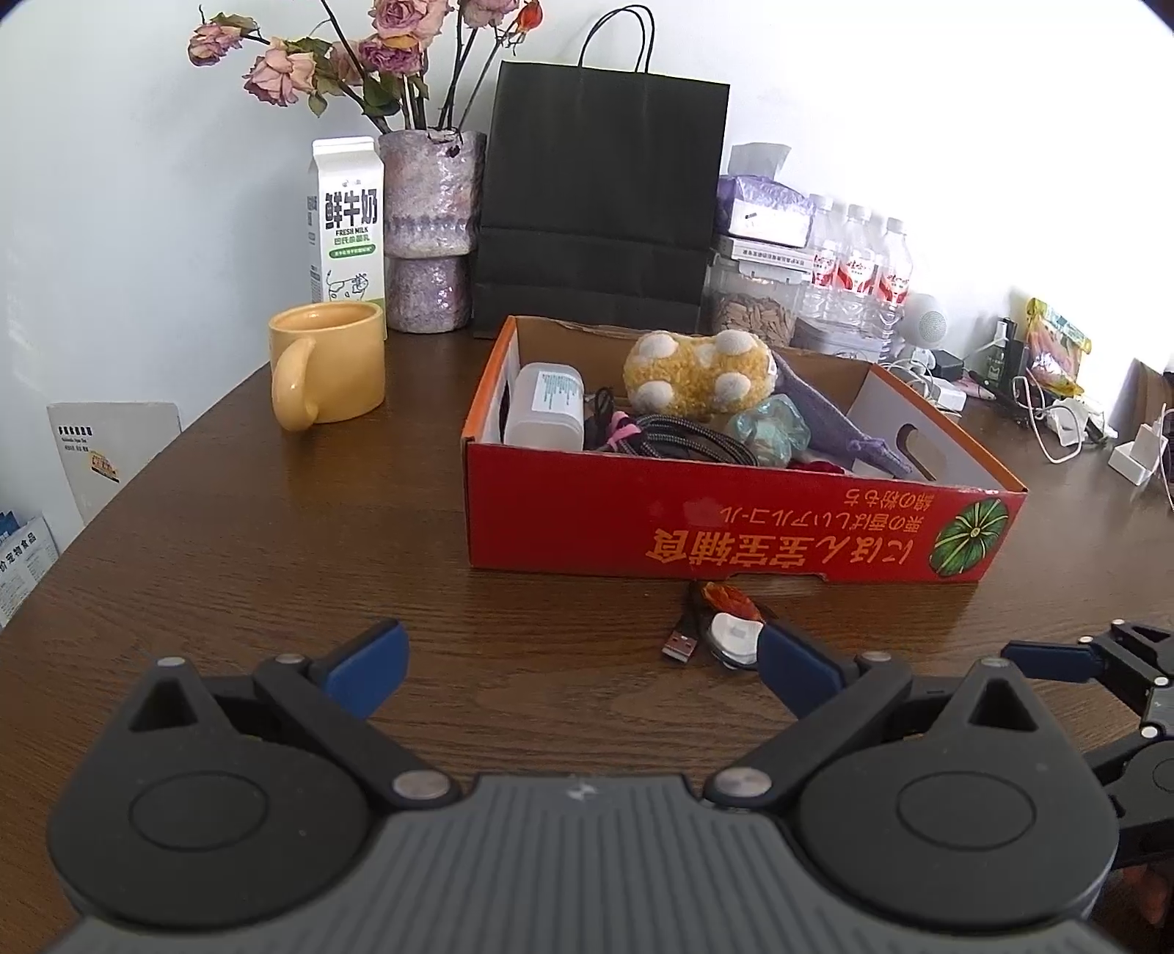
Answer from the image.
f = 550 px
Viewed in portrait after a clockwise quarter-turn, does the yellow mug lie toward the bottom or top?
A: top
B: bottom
A
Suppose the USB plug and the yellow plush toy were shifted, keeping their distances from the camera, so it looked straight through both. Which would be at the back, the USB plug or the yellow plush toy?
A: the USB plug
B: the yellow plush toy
B
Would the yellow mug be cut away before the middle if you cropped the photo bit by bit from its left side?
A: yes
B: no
A
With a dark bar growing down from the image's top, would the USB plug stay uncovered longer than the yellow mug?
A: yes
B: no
A
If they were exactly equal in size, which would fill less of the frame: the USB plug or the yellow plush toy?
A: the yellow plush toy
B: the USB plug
A
